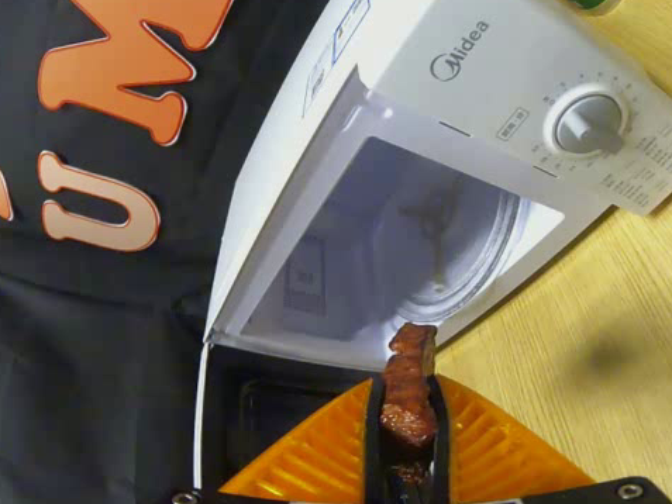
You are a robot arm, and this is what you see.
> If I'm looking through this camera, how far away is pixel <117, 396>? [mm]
About 1173 mm
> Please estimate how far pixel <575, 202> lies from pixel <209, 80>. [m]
About 0.645 m
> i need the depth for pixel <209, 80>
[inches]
About 27.9 in
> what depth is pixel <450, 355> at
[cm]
About 47.1 cm
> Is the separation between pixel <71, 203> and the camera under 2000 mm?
Yes
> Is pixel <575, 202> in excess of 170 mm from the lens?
Yes
